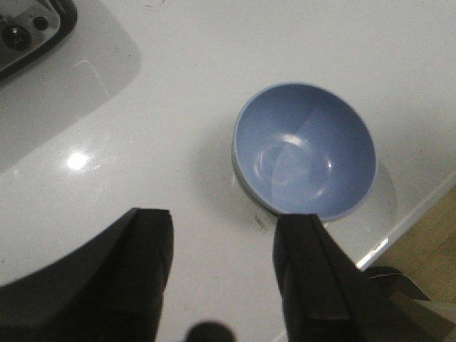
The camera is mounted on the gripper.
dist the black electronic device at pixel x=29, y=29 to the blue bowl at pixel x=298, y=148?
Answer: ~32.1 centimetres.
